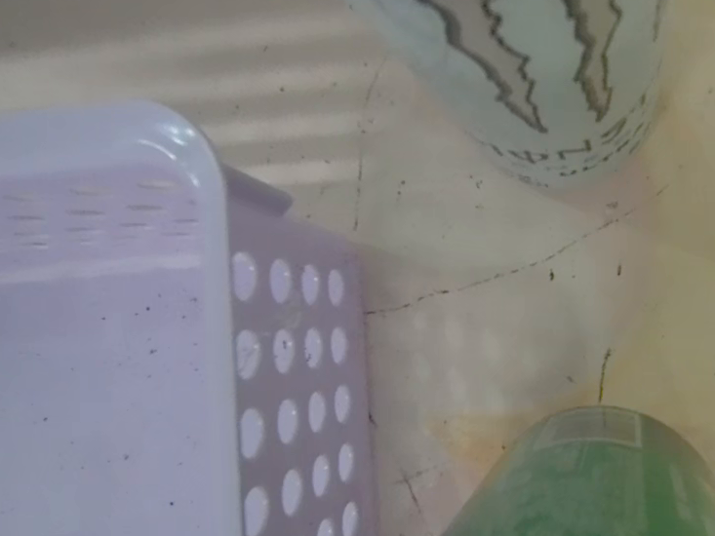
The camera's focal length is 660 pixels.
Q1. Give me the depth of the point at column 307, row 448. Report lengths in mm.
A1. Roughly 157 mm.

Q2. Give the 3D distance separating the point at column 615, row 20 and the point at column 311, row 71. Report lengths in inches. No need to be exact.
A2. The distance is about 5 in.

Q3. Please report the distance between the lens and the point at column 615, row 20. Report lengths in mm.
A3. Around 94 mm.

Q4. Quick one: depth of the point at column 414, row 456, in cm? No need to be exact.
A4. Estimated at 20 cm.

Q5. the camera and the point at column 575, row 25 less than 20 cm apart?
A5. Yes.

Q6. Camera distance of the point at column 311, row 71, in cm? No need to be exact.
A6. Roughly 22 cm.

